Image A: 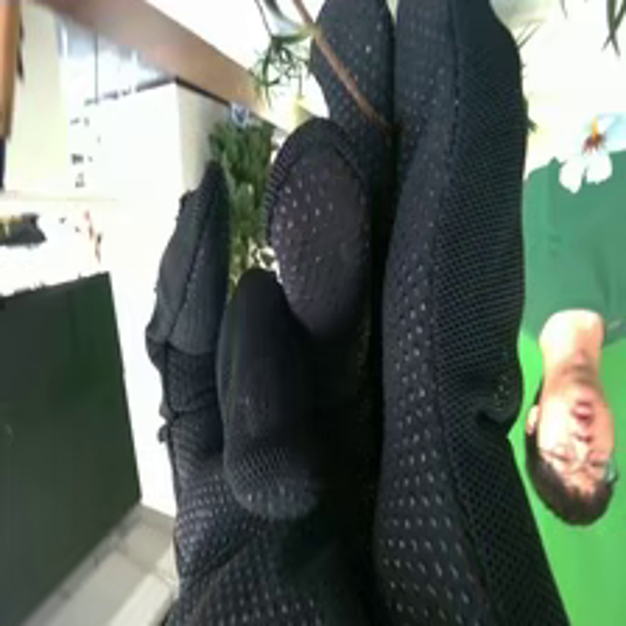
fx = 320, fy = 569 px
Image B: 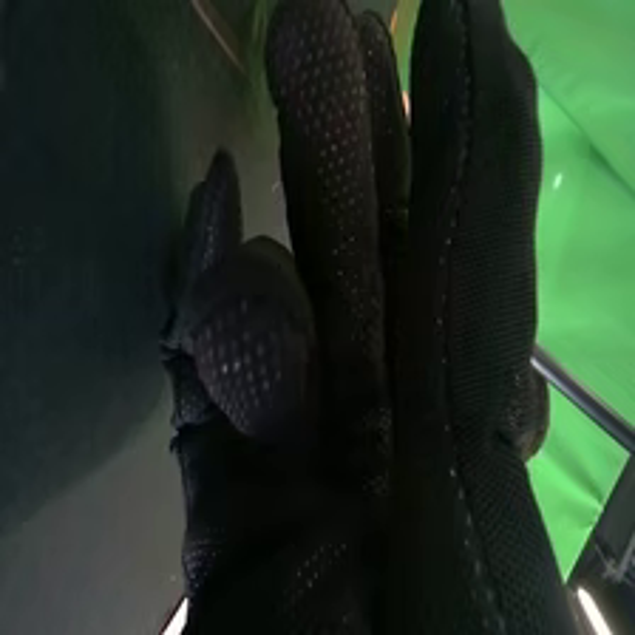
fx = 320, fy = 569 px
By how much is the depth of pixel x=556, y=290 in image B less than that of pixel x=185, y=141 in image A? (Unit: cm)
96.7 centimeters
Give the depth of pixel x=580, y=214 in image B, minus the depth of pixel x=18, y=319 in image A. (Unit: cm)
44.2 centimeters
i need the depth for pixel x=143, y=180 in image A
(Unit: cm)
203.7 centimeters
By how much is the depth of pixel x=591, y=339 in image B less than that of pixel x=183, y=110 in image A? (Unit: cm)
93.9 centimeters
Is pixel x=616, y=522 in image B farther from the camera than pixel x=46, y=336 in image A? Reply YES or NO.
YES
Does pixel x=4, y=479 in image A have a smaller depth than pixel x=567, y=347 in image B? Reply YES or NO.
YES
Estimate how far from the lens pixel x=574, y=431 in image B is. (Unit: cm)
111.3 centimeters
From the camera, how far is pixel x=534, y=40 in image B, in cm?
93.9 centimeters
